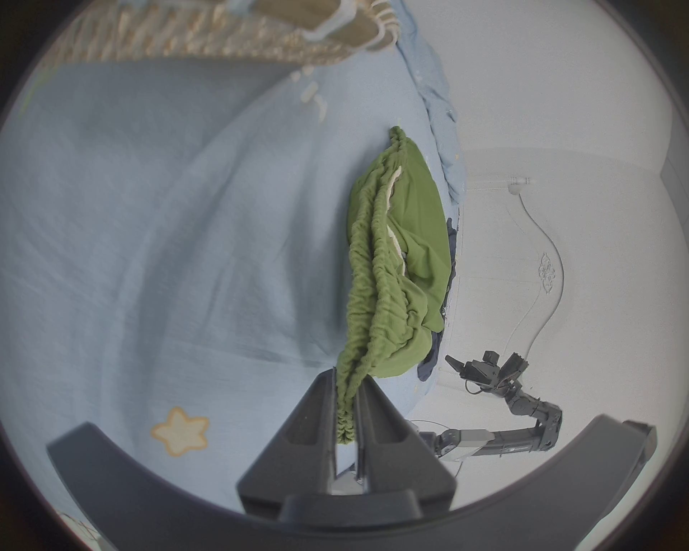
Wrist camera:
Guess how far point (x=285, y=184) is from the lens. Report lengths in cm.
Maybe 11.1 centimetres.

distance point (x=508, y=301) and point (x=413, y=378)
Report lengths in cm.
approx 74.7 centimetres

How far from the camera would you say point (x=413, y=378) is? Report lengths in cm.
It's 46.3 centimetres away.

Find the distance between point (x=174, y=316) and the camera. Report lengths in cm.
It's 6.7 centimetres away.

